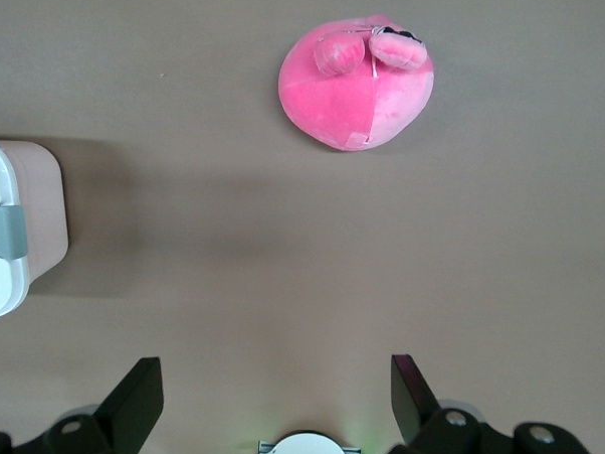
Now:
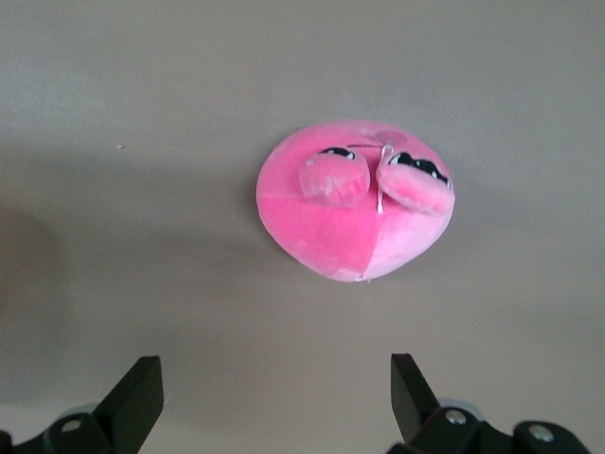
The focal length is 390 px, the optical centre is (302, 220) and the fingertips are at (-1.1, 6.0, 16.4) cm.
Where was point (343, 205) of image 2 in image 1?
[348, 69]
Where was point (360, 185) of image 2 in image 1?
[358, 49]
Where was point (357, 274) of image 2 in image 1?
[364, 136]
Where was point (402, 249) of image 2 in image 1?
[395, 107]
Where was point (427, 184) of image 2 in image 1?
[405, 42]
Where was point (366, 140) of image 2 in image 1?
[359, 27]
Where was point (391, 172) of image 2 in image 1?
[379, 39]
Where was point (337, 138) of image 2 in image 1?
[337, 28]
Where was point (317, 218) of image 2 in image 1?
[329, 91]
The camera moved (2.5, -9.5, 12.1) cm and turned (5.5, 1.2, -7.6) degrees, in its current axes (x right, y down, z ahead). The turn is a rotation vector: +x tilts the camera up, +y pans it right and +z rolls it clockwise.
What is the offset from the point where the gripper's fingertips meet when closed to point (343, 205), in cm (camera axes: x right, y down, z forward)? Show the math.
Match in image 1: (348, 69)
Lens distortion: small
Corrected for the turn = (348, 69) rotated by (-5.5, -1.2, 7.6) degrees = (355, 117)
Parallax in y = 117 - 205 = -88 px
Pixels from centre = 117 - 220 = -103 px
Depth = (focal length × move down - pixels from centre × move ahead) / parallax = (390 × (-9.5) - (-103) × 12.1) / (-88) = (-3705 - (-1246.3)) / (-88) = -2458.7 / (-88) = 27.9 cm
Right of the camera = (x - centre x) × depth / focal length = (343 - 302) × 27.9 / 390 = 2.9 cm
Down from the camera = (y - centre y) × depth / focal length = (205 - 220) × 27.9 / 390 = -1.1 cm
Offset = (right, down, depth) - fingertips = (2.9, -1.1, 27.9) - (-1.1, 6.0, 16.4) = (4.0, -7.1, 11.5) cm
Between the fingers? no
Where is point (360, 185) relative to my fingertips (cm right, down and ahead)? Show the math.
Match in image 1: (358, 49)
Lens distortion: small
Corrected for the turn = (358, 49) rotated by (-5.5, -1.2, 7.6) degrees = (367, 100)
Parallax in y = 100 - 185 = -85 px
Pixels from centre = 100 - 220 = -120 px
Depth = (focal length × move down - pixels from centre × move ahead) / parallax = (390 × (-9.5) - (-120) × 12.1) / (-85) = (-3705 - (-1452)) / (-85) = -2253 / (-85) = 26.5 cm
Right of the camera = (x - centre x) × depth / focal length = (360 - 302) × 26.5 / 390 = 3.9 cm
Down from the camera = (y - centre y) × depth / focal length = (185 - 220) × 26.5 / 390 = -2.4 cm
Offset = (right, down, depth) - fingertips = (3.9, -2.4, 26.5) - (-1.1, 6.0, 16.4) = (5.0, -8.4, 10.1) cm
Between the fingers? no
